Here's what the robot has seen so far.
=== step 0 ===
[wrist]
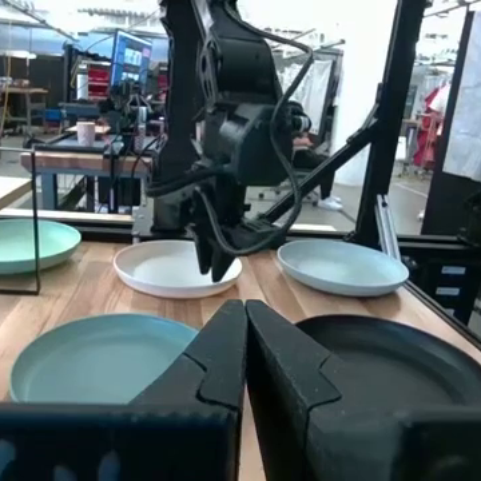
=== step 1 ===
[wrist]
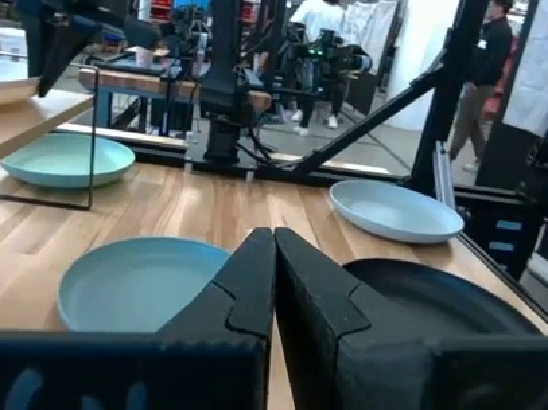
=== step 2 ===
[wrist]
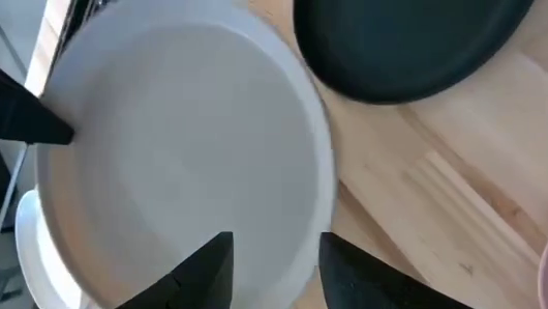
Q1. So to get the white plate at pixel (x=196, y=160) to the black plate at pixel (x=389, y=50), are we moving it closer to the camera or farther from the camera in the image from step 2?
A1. farther

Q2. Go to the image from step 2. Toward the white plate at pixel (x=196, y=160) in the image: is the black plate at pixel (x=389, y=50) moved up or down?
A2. down

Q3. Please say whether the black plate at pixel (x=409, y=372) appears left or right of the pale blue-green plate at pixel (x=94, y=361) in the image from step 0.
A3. right

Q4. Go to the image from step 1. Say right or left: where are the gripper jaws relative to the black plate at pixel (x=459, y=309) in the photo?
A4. left

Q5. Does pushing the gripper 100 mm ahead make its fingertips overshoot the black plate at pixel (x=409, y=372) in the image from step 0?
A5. no

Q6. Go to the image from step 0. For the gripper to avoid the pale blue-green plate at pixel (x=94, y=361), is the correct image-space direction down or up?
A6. up

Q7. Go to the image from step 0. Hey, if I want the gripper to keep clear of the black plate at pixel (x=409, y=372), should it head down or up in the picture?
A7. up

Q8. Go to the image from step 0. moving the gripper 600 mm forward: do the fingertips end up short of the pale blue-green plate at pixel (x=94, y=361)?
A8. no

